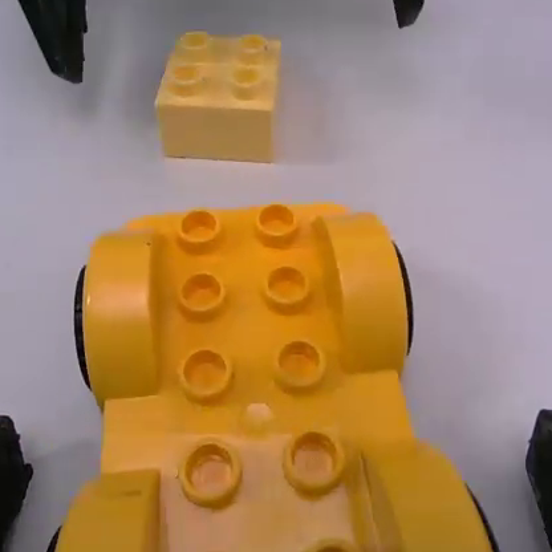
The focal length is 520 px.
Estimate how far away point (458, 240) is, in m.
0.14
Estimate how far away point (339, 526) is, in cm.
7.6
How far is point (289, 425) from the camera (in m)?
0.09
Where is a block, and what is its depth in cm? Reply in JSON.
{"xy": [215, 100], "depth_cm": 14.0}
